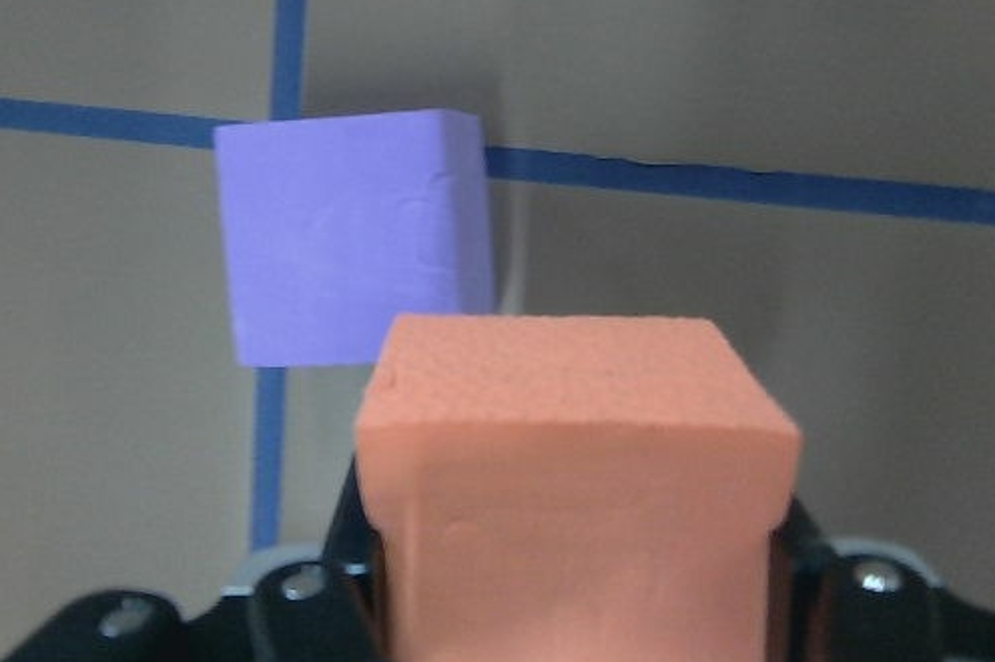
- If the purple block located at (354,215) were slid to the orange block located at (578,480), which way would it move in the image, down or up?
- Down
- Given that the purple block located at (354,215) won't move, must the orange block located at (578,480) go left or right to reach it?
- Left
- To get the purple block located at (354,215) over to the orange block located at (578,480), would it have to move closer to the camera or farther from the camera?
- Closer
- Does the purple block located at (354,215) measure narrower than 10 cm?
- Yes
